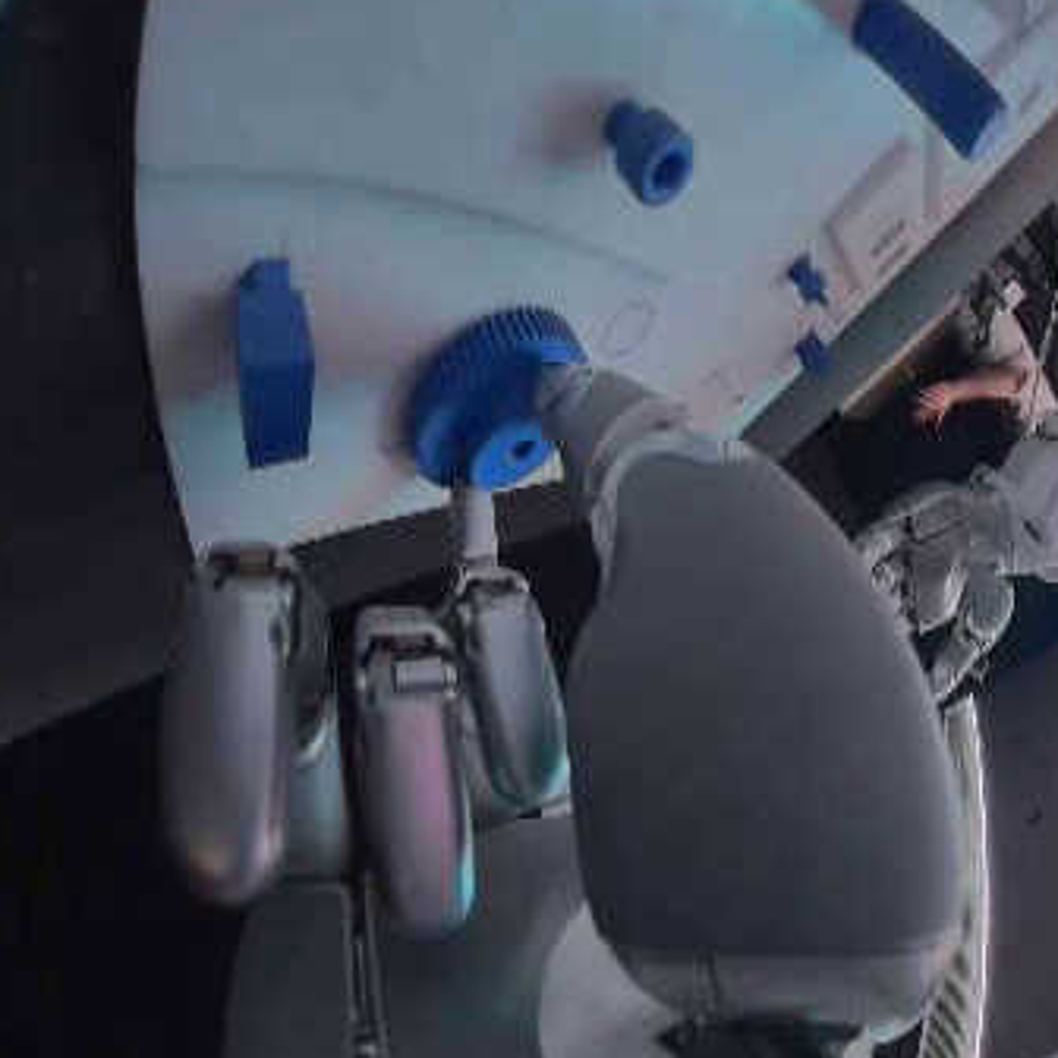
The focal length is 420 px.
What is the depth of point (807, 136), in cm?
10.1
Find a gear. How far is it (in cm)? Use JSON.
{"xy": [489, 398], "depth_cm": 12.6}
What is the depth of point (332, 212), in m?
0.062
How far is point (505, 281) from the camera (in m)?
0.103
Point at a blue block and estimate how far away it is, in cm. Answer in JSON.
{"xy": [275, 357], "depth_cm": 5.6}
